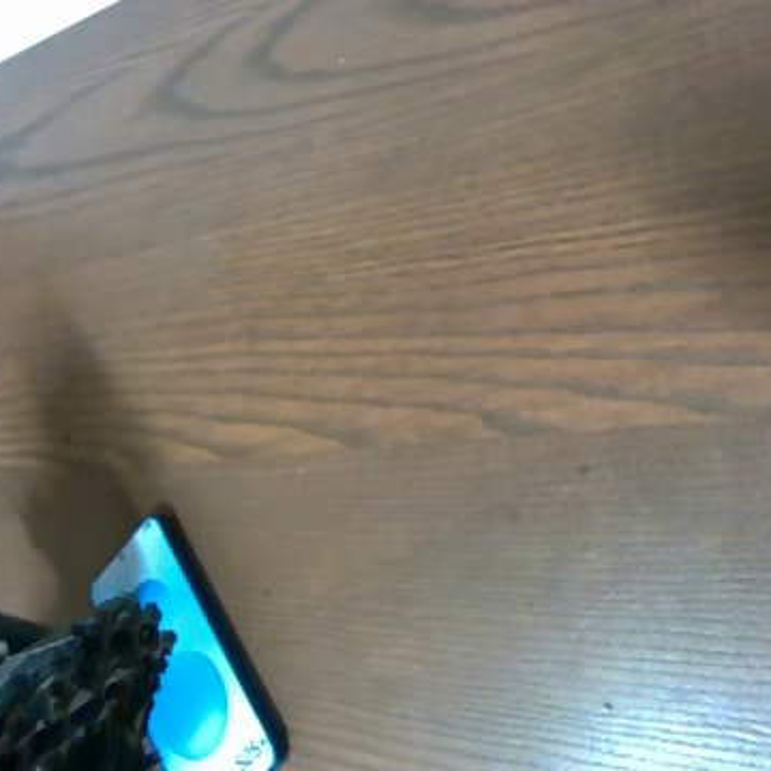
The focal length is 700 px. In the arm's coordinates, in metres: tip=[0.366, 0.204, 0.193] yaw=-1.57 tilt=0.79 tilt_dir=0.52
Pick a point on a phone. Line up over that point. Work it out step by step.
Phone: at (217, 729)
Spot straight below the gripper: (706, 582)
Error right in the image ~ -0.242 m
Error up in the image ~ -0.079 m
Image right, in the arm's axes = (cos(yaw), sin(yaw)) = (cos(-1.57), sin(-1.57)) = (0.001, -1.000)
Image up, in the arm's axes = (-sin(yaw), cos(yaw)) = (1.000, 0.001)
Move = error right * image right + error up * image up = -0.242 * (0.001, -1.000) + (-0.079) * (1.000, 0.001) = (-0.079, 0.242) m
New position = tip + move = (0.366, 0.204) + (-0.079, 0.242) = (0.287, 0.446) m
Length of the move = sqrt((-0.079)**2 + 0.242**2) = 0.255 m
Lined up to begin with (within 0.02 m)? 0.255 >= 0.02, so no
